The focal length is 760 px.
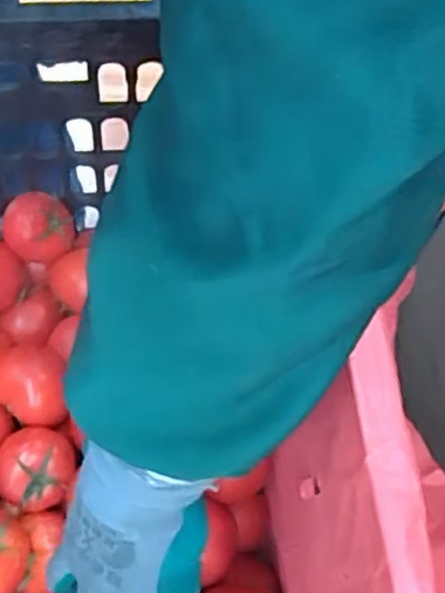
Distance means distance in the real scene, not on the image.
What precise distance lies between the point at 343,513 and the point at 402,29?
0.787ft

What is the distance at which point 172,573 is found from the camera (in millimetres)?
411

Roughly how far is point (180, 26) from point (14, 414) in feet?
1.13

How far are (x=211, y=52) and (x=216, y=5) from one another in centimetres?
1.5

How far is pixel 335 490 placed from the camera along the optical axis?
38.0 centimetres

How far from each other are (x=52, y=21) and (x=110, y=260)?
8.48 inches

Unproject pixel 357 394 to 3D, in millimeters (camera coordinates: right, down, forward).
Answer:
(62, 45, 357)

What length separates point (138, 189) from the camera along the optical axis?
0.931ft

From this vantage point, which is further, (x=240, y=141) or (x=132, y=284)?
(x=132, y=284)

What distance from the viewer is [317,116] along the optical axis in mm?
223

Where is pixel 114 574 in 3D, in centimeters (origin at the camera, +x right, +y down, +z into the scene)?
(-5.9, 15.1, 41.0)

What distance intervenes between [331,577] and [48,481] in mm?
197

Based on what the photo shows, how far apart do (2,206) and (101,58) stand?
15.8 centimetres

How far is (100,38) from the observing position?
46.0 cm

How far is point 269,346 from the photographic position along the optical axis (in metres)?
0.29

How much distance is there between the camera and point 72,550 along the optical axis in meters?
0.42

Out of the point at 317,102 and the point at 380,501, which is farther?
the point at 380,501

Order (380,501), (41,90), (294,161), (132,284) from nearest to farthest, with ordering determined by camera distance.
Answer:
1. (294,161)
2. (132,284)
3. (380,501)
4. (41,90)

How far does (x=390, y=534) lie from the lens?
0.33m

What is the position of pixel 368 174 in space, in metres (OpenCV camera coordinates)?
(0.043, -0.036, 0.230)

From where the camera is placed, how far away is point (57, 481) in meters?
0.49

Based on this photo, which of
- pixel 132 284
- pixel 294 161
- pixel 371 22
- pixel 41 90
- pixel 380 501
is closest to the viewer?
pixel 371 22
